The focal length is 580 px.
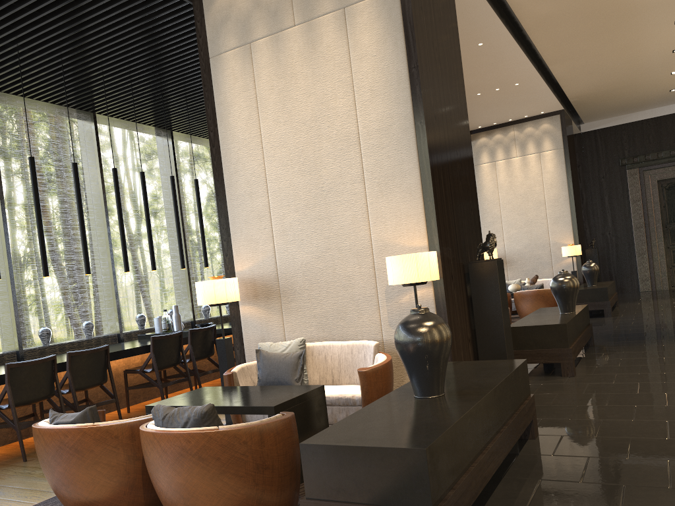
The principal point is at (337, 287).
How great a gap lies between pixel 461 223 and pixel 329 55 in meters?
1.79

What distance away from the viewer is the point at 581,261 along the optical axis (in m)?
12.4

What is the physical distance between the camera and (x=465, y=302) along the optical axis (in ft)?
16.1

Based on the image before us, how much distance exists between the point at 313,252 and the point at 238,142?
1269mm

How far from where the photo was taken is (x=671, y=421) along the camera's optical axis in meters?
3.85

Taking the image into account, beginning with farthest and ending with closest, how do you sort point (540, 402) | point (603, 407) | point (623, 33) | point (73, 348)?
1. point (623, 33)
2. point (73, 348)
3. point (540, 402)
4. point (603, 407)

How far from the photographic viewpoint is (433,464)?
227cm

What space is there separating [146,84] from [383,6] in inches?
159

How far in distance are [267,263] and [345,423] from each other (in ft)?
9.05

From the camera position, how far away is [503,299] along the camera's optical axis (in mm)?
4862

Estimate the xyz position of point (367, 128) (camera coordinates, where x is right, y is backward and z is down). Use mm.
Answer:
(242, -4712, -1288)

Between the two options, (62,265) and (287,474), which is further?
(62,265)

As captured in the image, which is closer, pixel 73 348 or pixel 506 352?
pixel 506 352

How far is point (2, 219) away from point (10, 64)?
1780mm

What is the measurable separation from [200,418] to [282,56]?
3525 millimetres

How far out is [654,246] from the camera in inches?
561

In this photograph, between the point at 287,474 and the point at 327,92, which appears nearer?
the point at 287,474

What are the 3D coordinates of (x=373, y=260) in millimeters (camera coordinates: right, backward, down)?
(294, -4771, -221)

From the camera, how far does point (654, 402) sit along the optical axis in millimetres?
4353

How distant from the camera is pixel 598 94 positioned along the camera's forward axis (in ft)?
39.9

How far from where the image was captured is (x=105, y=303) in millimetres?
8210

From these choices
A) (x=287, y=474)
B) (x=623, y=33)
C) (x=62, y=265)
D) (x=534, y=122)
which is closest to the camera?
(x=287, y=474)

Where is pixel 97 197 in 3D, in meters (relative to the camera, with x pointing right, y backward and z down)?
(-3.42, -8.32, -1.28)
